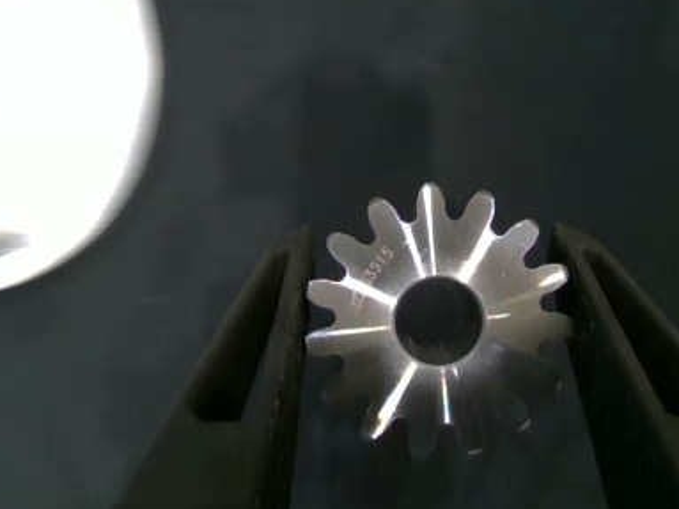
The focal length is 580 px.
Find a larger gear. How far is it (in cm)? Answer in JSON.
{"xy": [426, 383], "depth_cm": 10.1}
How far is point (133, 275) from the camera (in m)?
0.18
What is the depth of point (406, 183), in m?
0.17
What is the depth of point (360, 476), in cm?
19.8
